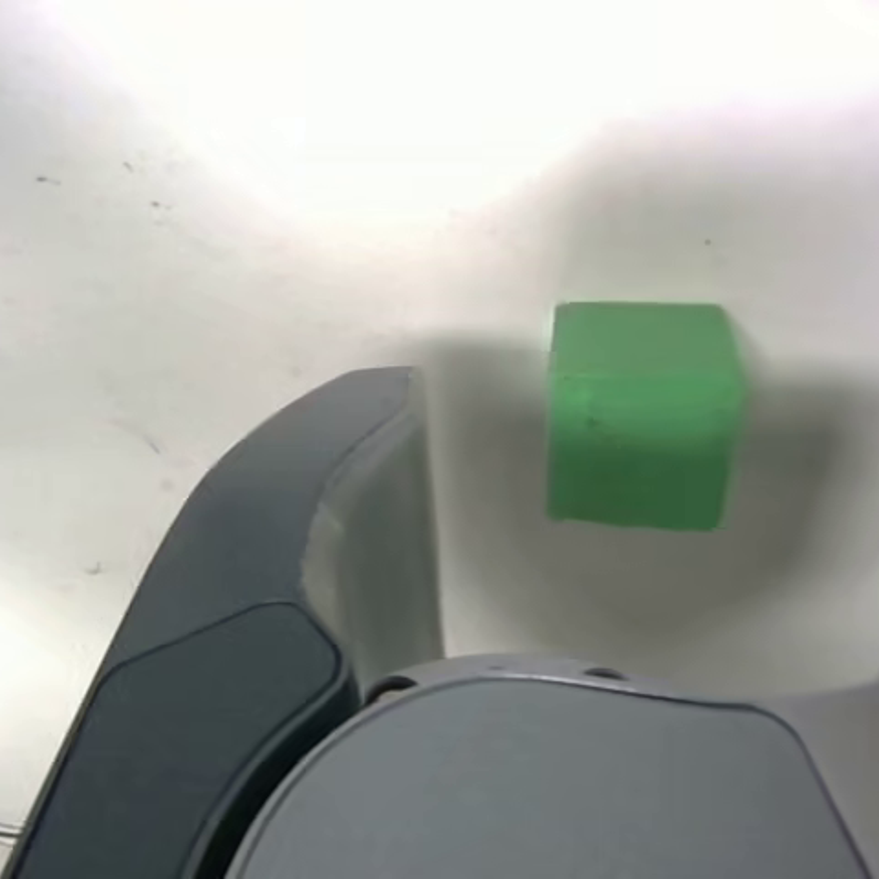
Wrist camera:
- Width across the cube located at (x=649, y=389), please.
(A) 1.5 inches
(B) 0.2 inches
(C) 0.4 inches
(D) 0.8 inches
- (A)
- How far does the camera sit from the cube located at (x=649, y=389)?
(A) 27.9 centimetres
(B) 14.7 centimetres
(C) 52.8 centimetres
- (B)
